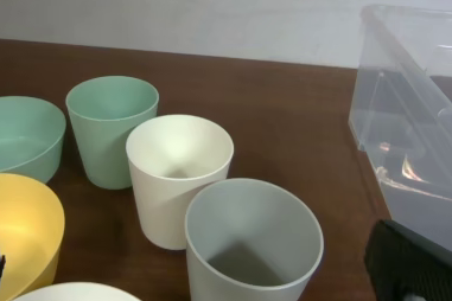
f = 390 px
<question>In terms of the image's left and right, which way does the container at 451,133 go to reach the green cup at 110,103?</question>
<answer>left</answer>
<question>What depth direction, closer to the camera or farther from it, takes the green cup to the container at 451,133?</question>
<answer>closer</answer>
